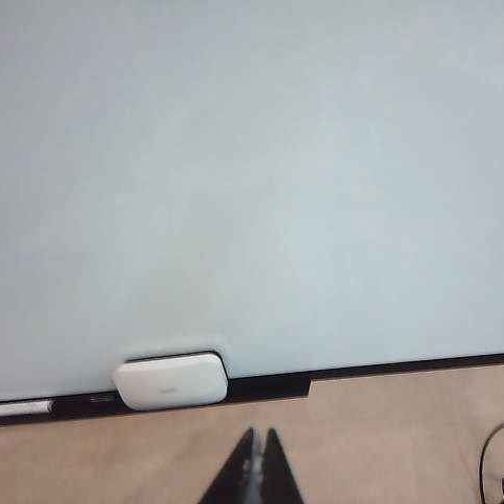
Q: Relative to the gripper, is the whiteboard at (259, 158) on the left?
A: Yes
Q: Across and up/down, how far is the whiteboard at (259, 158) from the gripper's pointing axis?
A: Left: 4.3 cm, down: 8.0 cm
